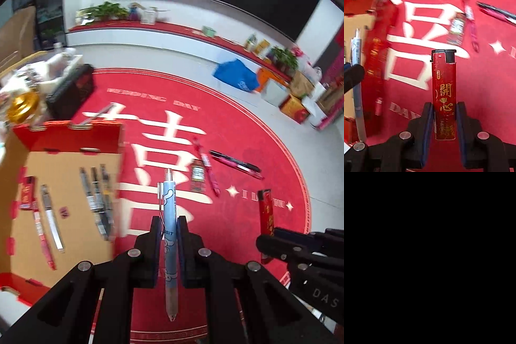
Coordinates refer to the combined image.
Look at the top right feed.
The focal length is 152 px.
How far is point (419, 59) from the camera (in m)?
0.299
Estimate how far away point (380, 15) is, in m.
0.260
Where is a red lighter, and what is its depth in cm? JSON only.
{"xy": [444, 86], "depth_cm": 11.8}
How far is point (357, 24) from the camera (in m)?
0.349
